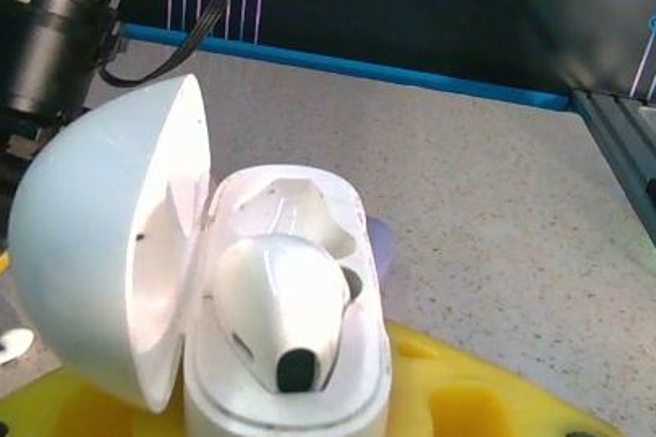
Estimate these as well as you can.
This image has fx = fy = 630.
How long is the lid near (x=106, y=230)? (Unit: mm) 30 mm
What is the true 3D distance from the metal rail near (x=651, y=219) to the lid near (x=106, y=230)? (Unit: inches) 19.6 in
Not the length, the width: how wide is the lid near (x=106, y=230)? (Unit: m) 0.020 m
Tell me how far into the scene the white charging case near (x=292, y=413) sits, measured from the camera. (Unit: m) 0.056 m
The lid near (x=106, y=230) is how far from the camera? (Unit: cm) 6.0 cm
